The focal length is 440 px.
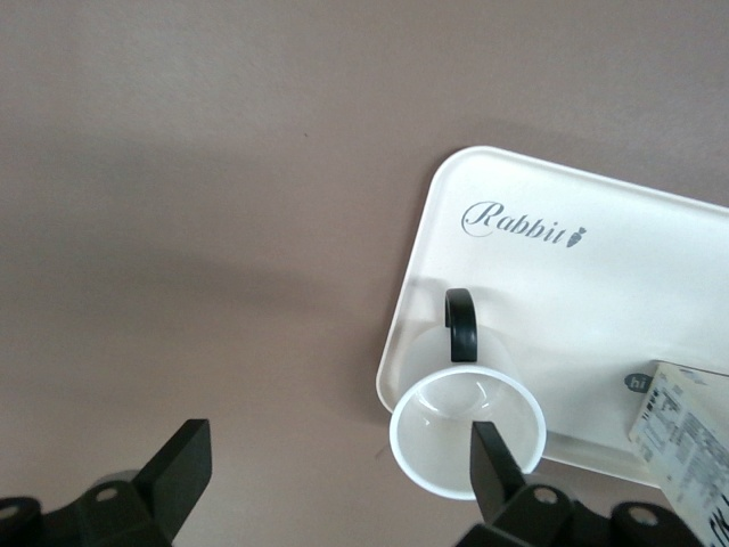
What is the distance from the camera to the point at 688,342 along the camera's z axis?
33.1 cm

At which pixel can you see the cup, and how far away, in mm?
(456, 416), 363 mm

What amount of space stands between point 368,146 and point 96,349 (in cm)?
29.4

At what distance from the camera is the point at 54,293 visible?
37.3cm

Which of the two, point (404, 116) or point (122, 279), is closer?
point (404, 116)

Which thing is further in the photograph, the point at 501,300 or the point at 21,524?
the point at 501,300

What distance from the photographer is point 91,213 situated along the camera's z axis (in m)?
0.350

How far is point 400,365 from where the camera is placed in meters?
0.358

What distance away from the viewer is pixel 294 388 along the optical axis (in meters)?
0.376

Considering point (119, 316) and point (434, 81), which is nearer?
point (434, 81)

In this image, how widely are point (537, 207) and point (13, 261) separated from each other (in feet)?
1.394

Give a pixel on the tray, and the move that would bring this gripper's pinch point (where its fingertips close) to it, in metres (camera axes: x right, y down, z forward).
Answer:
[592, 262], offset (0.175, -0.074, 0.157)

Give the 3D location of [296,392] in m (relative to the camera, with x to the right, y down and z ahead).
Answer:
(-0.061, 0.098, 0.377)

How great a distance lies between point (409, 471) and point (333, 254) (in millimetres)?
163

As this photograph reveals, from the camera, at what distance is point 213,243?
347 millimetres

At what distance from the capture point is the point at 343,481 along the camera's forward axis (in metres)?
0.398

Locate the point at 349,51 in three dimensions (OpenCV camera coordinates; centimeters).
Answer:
(-1.3, -15.5, 30.0)

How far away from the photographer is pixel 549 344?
13.45 inches

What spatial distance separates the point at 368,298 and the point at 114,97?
24.1cm
